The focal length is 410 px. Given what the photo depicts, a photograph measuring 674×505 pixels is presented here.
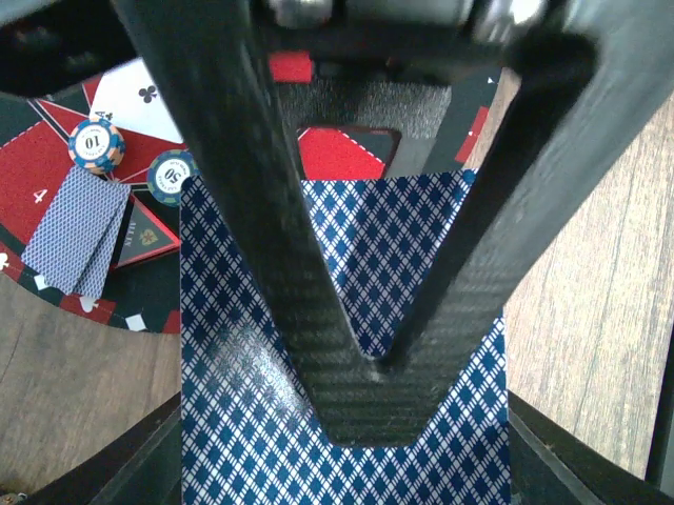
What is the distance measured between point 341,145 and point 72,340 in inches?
9.69

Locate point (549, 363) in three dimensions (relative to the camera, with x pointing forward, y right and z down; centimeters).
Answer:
(26.6, 13.5, 7.0)

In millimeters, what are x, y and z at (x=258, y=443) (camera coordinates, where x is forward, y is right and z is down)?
(73, -15, 33)

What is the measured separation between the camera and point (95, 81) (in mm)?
330

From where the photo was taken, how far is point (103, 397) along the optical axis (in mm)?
295

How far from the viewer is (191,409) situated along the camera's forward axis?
2.86 inches

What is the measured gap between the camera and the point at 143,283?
0.30 meters

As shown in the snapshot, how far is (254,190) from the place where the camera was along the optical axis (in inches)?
1.88

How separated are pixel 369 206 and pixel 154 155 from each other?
286 millimetres

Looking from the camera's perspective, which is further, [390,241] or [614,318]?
[614,318]

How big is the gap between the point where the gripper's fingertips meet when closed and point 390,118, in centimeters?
8.8

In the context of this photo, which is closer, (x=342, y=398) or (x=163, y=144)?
(x=342, y=398)

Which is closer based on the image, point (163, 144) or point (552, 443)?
point (552, 443)

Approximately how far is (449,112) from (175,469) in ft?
0.93

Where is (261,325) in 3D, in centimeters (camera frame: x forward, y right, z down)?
(7.5, -1.4, 1.3)

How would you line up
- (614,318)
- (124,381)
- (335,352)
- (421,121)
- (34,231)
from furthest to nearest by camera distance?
(34,231)
(124,381)
(614,318)
(421,121)
(335,352)

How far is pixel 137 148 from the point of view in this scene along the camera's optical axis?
316 mm

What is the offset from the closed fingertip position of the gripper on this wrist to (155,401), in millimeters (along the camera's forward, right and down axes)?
(195, -132, 68)

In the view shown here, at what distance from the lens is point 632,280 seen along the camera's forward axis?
0.27m

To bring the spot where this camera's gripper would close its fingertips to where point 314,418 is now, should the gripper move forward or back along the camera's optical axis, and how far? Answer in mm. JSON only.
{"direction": "back", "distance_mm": 21}

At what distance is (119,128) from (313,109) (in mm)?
259

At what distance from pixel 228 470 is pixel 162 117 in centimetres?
31.0

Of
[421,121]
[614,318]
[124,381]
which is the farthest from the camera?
[124,381]

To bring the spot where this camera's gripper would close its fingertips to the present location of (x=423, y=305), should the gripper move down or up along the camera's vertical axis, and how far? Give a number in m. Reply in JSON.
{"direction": "up", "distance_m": 0.028}

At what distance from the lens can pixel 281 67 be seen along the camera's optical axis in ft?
0.41

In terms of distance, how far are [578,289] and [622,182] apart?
8.0 cm

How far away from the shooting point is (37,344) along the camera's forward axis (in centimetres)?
30.6
